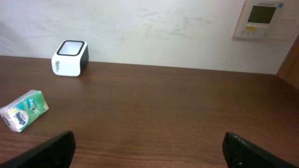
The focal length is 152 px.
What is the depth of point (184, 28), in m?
0.555
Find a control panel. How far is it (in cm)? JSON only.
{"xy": [264, 19], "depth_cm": 53.3}
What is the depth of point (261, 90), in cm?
52.3
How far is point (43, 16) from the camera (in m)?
0.537
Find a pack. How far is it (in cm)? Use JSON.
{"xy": [25, 110], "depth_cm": 29.1}
